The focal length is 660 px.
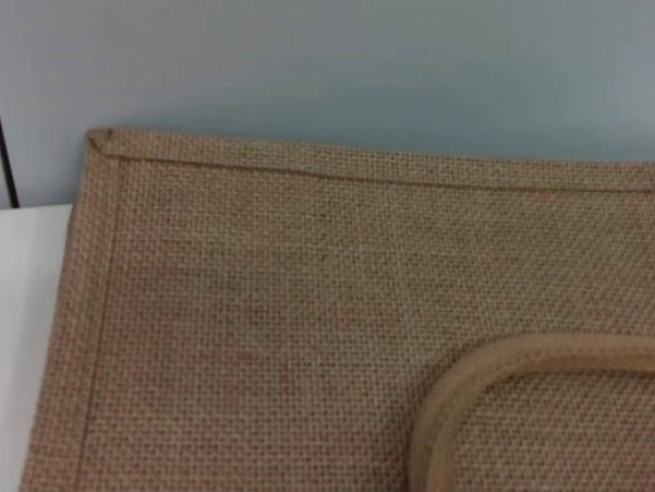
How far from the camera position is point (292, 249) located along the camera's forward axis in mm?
255

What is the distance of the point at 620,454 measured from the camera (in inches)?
9.33

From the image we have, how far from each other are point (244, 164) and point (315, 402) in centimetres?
10.1

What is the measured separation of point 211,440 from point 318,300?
6.3 centimetres

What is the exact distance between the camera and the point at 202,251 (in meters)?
0.249

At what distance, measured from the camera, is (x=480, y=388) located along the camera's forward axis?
23.7 cm

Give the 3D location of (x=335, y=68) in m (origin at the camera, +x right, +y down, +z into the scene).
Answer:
(0.003, -0.071, 0.265)

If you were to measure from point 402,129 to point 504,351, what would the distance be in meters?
0.107

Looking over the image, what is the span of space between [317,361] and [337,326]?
0.051ft

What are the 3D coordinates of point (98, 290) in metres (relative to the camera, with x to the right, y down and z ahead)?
(-0.080, 0.016, 0.233)

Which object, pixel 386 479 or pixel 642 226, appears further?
pixel 642 226

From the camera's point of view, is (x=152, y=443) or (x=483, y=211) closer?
(x=152, y=443)

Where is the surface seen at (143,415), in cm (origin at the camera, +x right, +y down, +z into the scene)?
(-6.0, 5.5, 21.5)

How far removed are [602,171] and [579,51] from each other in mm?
57

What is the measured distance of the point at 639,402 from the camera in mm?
250

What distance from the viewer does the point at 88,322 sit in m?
0.227

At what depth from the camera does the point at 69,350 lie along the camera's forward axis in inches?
8.68

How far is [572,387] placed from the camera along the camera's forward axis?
0.813ft

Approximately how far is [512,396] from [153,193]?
154 mm

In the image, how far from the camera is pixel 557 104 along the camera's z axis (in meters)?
0.297

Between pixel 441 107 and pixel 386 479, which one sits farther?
pixel 441 107
